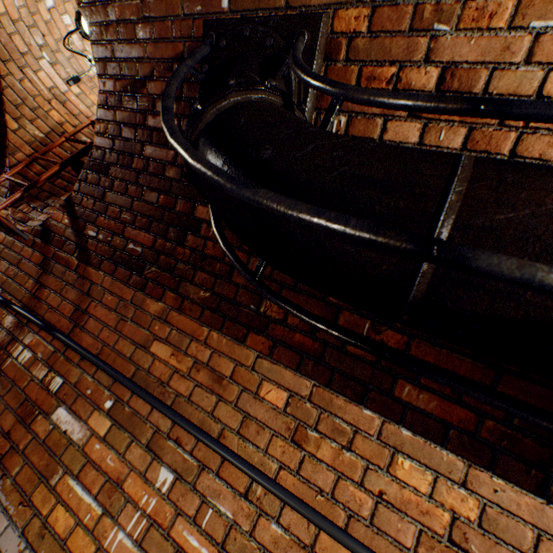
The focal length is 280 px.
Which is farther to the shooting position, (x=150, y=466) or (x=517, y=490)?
(x=150, y=466)

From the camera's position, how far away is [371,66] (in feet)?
3.72

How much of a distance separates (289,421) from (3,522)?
145cm

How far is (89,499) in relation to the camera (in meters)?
1.29

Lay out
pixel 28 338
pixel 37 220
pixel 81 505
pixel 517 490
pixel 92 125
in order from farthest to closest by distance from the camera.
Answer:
pixel 92 125 > pixel 37 220 > pixel 28 338 > pixel 81 505 > pixel 517 490

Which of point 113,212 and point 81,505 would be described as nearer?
point 81,505

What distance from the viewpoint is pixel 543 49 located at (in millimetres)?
894

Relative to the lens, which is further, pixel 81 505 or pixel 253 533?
pixel 81 505

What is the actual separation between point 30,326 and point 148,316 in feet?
3.11

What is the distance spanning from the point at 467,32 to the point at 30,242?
3057 mm

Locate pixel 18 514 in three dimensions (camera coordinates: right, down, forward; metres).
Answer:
(-1.23, 1.14, 1.32)

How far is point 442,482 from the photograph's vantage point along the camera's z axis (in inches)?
40.7

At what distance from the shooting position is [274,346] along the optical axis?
1.38m

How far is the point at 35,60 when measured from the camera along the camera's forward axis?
8.86 feet

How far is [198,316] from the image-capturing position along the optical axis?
1574 mm

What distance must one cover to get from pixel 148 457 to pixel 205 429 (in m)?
0.31

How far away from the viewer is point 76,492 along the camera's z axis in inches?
51.9

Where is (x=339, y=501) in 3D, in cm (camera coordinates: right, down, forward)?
(25, 89, 110)

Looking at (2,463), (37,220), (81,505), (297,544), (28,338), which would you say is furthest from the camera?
(37,220)

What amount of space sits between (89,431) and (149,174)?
61.4 inches

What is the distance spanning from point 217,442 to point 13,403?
4.39 ft

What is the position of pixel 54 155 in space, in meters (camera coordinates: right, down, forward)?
(-2.26, -1.23, 2.81)

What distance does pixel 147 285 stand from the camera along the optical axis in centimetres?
176
